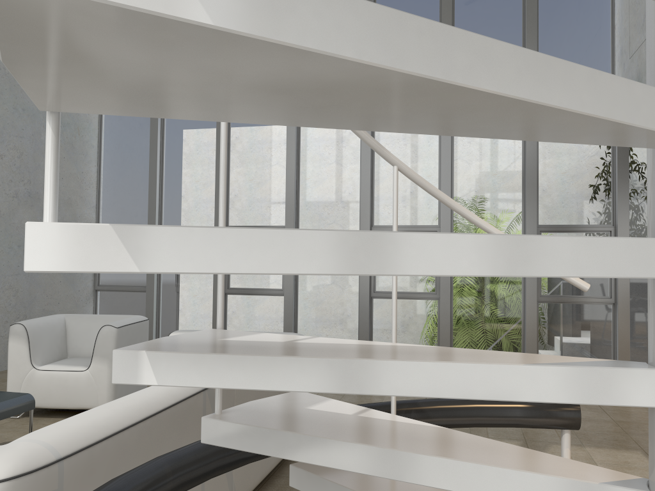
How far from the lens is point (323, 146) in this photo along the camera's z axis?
6842 millimetres

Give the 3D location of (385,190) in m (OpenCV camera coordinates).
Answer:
(0.68, -0.64, 6.65)

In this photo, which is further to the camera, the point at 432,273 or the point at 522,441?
the point at 522,441

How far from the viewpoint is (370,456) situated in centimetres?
112

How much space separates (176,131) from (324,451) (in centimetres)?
670

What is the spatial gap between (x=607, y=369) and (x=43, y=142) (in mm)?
6889

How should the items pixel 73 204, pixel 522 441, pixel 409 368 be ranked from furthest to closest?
pixel 73 204 → pixel 522 441 → pixel 409 368

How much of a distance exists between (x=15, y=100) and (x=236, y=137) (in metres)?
2.44

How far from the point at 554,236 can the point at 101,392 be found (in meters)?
3.98

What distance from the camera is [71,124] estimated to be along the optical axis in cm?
700

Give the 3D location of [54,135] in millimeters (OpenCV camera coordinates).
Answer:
(-343, -138, 712)

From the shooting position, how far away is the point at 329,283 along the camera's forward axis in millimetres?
6762

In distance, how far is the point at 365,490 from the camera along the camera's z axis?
140 centimetres

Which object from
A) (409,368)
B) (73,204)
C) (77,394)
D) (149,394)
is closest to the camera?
(409,368)

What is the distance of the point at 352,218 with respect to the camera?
673 cm

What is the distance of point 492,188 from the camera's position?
6374 millimetres

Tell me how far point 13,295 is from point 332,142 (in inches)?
155

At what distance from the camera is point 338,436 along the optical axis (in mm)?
1172

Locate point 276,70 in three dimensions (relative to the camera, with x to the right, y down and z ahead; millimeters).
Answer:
(-49, -169, 544)

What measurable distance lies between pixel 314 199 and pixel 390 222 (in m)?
0.97

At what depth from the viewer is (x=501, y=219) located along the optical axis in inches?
250

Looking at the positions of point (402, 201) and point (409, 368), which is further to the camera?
point (402, 201)
